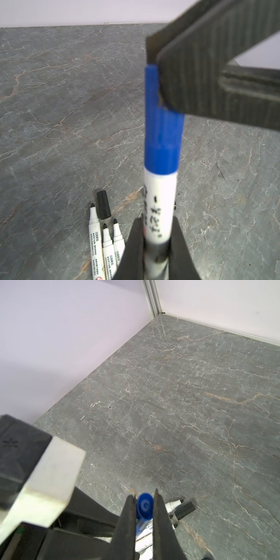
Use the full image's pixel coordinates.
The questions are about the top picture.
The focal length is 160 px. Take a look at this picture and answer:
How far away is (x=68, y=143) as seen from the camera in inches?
10.32

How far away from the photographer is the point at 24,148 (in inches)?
9.66

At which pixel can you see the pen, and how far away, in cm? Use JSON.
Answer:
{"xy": [160, 205], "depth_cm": 6.1}

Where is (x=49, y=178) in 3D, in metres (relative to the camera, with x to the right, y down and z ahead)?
(-0.126, 0.051, 0.234)

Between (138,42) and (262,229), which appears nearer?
(262,229)

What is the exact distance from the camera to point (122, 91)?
13.30 inches

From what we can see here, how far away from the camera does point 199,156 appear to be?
1.002 feet

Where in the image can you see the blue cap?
[163, 135]

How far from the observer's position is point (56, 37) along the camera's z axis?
14.53 inches

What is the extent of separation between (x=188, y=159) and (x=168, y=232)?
240 mm

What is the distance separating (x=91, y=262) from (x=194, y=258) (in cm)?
14.1

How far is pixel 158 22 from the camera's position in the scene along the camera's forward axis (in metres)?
0.51

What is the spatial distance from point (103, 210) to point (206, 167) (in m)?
0.20

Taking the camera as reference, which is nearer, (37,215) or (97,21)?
(37,215)

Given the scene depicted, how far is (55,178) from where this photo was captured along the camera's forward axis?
235mm

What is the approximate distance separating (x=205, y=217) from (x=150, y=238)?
22.4cm

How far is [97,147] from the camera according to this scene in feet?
0.89

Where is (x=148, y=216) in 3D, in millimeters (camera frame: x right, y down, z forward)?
(4, 30, 66)

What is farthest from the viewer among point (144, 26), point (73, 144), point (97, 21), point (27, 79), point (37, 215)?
point (144, 26)
